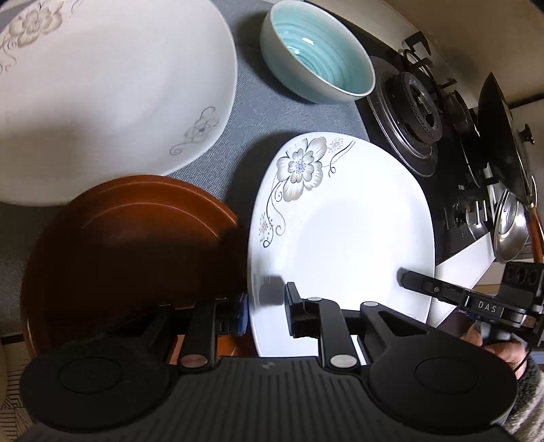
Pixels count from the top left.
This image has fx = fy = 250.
1. How far back from the lens is the burner at (415, 102)? Report lengths in metres. Return JSON.
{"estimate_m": 0.26}
2. Checking: how far is pixel (310, 278) from pixel (119, 101)? Report lengths in metres. Return JSON.
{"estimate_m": 0.17}
3. Determine the distance from the large white flower plate at (102, 88) to the small white plate at (343, 238). Report lengths in metres. Return JSON.
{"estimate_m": 0.20}
4. Depth difference? the small white plate at (343, 238) vs. the brown plate at (129, 252). Report lengths in metres. Return JSON.
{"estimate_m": 0.07}
